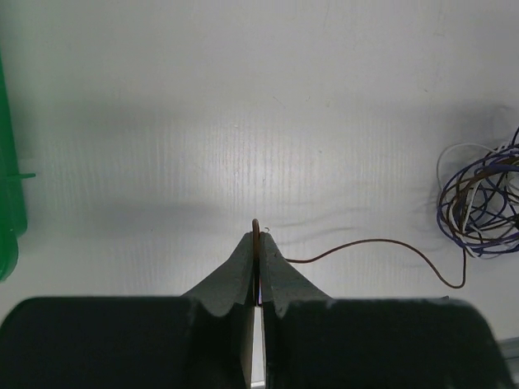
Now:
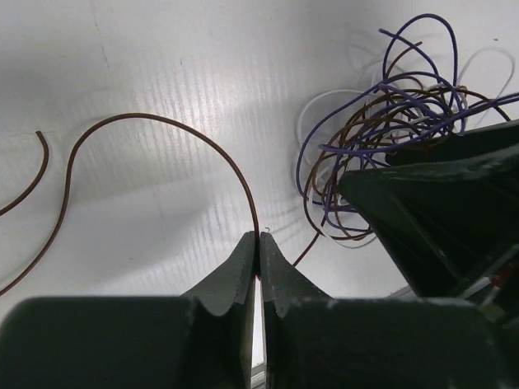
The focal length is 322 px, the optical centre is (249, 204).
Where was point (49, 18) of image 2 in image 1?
[422, 100]
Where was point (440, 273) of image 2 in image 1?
out of view
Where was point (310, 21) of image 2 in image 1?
out of view
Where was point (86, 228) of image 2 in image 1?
[398, 214]
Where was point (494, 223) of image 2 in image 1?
out of view
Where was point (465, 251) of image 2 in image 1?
out of view
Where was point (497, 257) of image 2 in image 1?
out of view
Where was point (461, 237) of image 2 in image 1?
out of view
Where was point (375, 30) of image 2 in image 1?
out of view
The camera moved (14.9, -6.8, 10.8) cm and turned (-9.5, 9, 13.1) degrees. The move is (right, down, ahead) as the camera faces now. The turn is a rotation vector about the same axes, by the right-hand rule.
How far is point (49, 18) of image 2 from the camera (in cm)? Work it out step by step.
Match in image 1: (422, 100)
Lens distortion: too large to triangulate
Depth ≈ 12.9 cm
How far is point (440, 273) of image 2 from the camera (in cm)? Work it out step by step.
Match in image 1: out of view, so can't triangulate
Depth ≈ 13.5 cm
